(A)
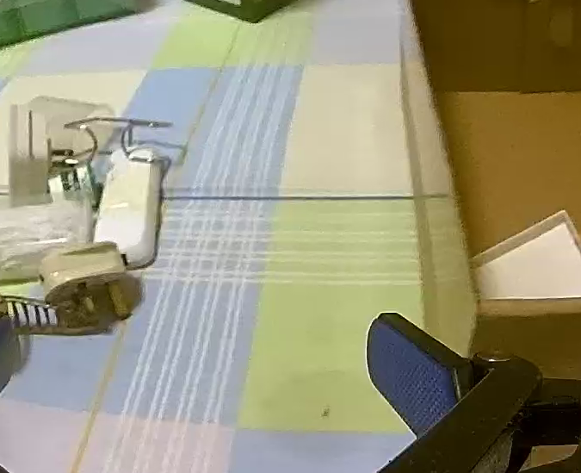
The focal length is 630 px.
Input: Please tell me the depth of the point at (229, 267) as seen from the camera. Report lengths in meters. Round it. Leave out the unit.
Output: 0.40
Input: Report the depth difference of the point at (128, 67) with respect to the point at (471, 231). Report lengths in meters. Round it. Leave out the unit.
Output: 0.18
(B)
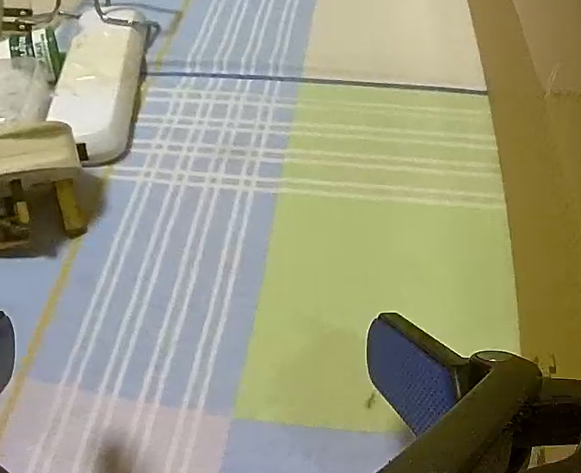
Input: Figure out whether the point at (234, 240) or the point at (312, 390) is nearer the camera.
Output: point at (312, 390)
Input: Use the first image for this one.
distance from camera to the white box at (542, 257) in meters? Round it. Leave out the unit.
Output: 0.33
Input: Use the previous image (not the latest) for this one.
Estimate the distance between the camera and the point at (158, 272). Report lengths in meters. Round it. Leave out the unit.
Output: 0.40
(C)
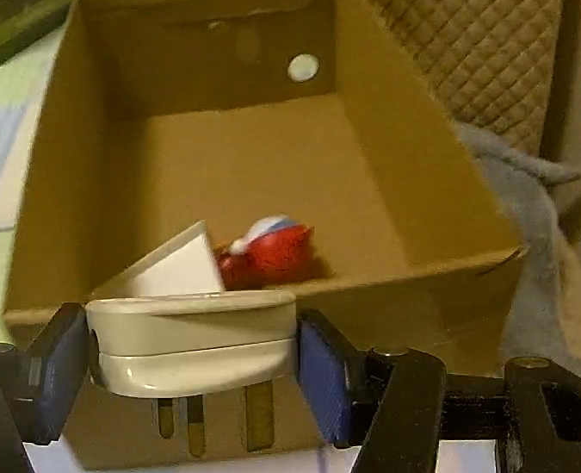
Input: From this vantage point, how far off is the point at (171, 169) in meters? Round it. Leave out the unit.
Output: 0.50
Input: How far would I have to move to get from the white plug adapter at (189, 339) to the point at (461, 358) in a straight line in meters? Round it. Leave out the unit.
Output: 0.20
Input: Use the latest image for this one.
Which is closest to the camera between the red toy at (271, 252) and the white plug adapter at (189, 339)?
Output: white plug adapter
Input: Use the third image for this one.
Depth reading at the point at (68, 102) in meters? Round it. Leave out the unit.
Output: 0.40
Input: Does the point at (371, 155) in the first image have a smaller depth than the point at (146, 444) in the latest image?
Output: no
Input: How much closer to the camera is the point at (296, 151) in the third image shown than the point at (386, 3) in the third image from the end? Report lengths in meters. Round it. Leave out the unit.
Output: 0.12
